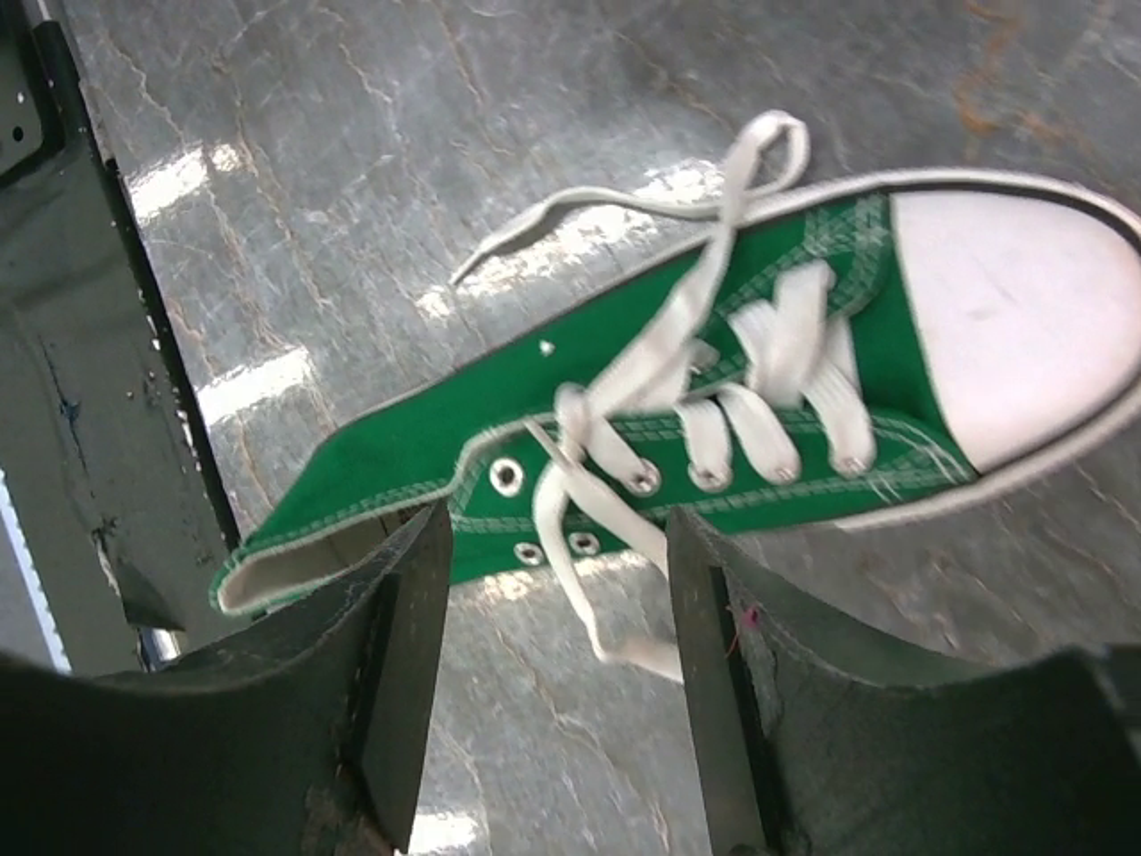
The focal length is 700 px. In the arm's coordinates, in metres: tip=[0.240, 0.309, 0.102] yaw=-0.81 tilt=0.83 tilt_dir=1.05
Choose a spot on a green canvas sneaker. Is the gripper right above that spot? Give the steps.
Green canvas sneaker: pixel (878, 348)
Going straight down, the gripper lands at: (590, 504)
Offset right in the picture ≈ 0.068 m
Offset up in the picture ≈ 0.038 m
Picture right, in the arm's axes = (cos(yaw), sin(yaw)) = (cos(-0.81), sin(-0.81)) = (0.689, -0.724)
Picture up, in the arm's axes = (-sin(yaw), cos(yaw)) = (0.724, 0.689)
Move = offset right × picture right + offset up × picture up = 0.068 × (0.689, -0.724) + 0.038 × (0.724, 0.689) = (0.074, -0.023) m
Target = tip + move = (0.240, 0.309) + (0.074, -0.023) = (0.314, 0.286) m
Length of the move = √(0.074² + (-0.023)²) = 0.077 m
Lined up (within 0.02 m)? 0.077 ≥ 0.02, so no
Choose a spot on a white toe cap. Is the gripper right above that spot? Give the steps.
White toe cap: pixel (1024, 286)
Going straight down, the gripper lands at: (590, 504)
Offset right in the picture ≈ 0.098 m
Offset up in the picture ≈ 0.053 m
Picture right, in the arm's axes = (cos(yaw), sin(yaw)) = (cos(-0.81), sin(-0.81)) = (0.689, -0.724)
Picture up, in the arm's axes = (-sin(yaw), cos(yaw)) = (0.724, 0.689)
Move = offset right × picture right + offset up × picture up = 0.098 × (0.689, -0.724) + 0.053 × (0.724, 0.689) = (0.106, -0.034) m
Target = tip + move = (0.240, 0.309) + (0.106, -0.034) = (0.346, 0.275) m
Length of the move = √(0.106² + (-0.034)²) = 0.111 m
Lined up (within 0.02 m)? 0.111 ≥ 0.02, so no
